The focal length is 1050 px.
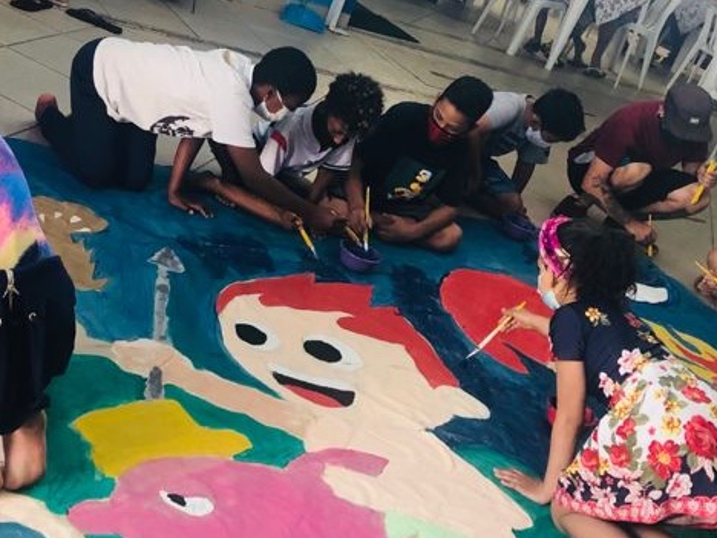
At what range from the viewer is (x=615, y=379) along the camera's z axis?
2.50 metres

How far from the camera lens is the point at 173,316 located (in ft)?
9.21

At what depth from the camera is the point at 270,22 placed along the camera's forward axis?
6.58m

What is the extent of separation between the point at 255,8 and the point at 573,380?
189 inches

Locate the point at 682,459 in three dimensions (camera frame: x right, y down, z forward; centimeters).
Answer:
(70, 41, 237)

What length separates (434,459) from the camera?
8.86 ft

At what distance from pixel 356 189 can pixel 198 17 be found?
267cm

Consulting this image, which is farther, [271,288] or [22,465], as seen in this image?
[271,288]

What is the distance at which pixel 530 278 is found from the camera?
4072 millimetres

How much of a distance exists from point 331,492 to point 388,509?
0.14 m

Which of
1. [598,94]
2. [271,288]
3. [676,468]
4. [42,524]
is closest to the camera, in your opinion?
[42,524]

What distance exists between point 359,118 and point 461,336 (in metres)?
0.77

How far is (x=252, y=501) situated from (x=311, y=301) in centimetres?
106

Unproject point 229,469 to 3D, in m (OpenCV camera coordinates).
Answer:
(-0.29, 0.44, 2.31)

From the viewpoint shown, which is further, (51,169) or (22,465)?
(51,169)

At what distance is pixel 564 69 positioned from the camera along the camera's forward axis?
8922 mm

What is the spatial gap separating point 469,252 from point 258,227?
97 centimetres

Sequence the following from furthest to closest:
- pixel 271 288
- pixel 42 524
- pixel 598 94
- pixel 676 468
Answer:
pixel 598 94 → pixel 271 288 → pixel 676 468 → pixel 42 524

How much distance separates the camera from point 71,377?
2397 millimetres

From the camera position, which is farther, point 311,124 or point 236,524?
point 311,124

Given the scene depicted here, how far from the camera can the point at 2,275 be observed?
186cm

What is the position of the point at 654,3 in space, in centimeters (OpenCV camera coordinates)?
(241, -217, 880)

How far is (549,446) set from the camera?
3.01 m
